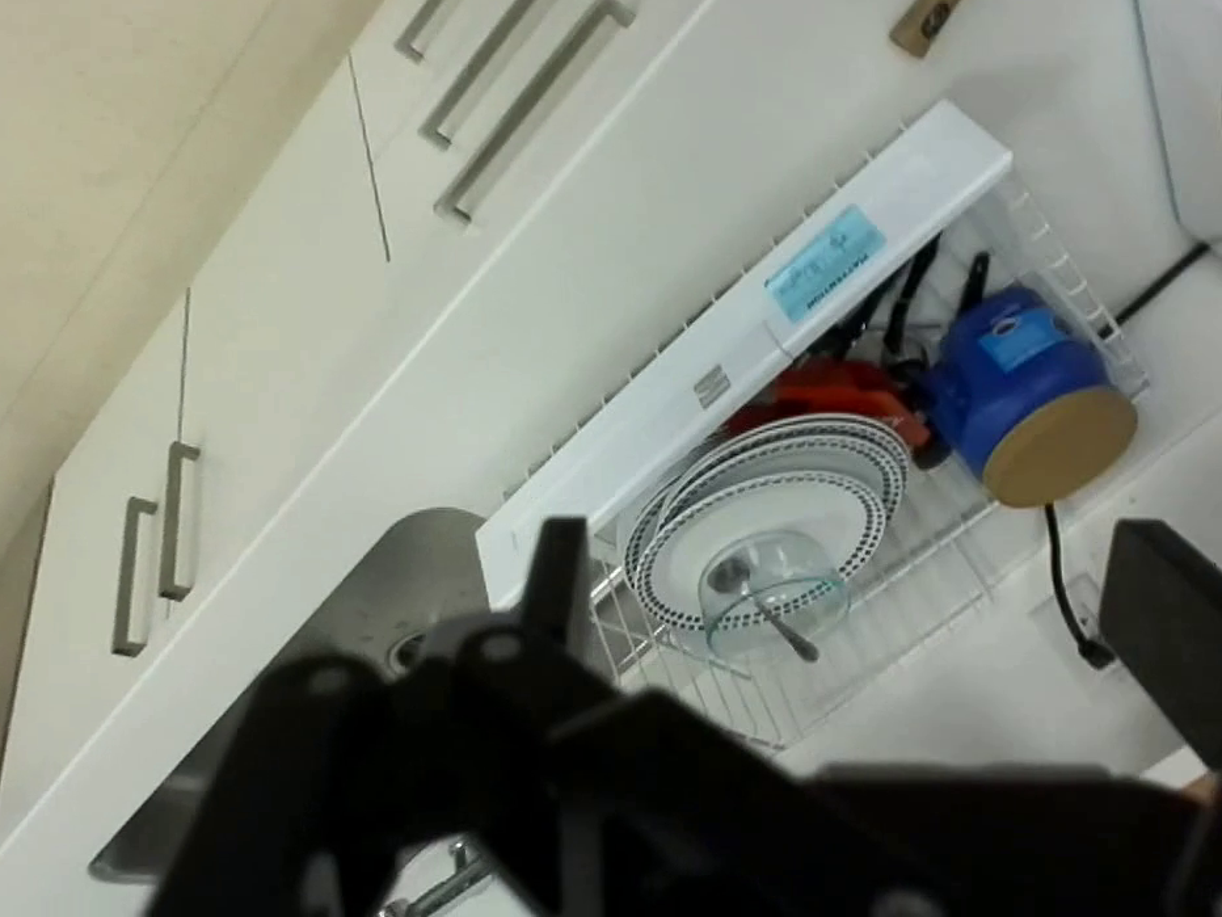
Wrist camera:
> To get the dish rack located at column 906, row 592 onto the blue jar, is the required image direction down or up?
up
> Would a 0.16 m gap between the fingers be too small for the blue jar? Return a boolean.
true
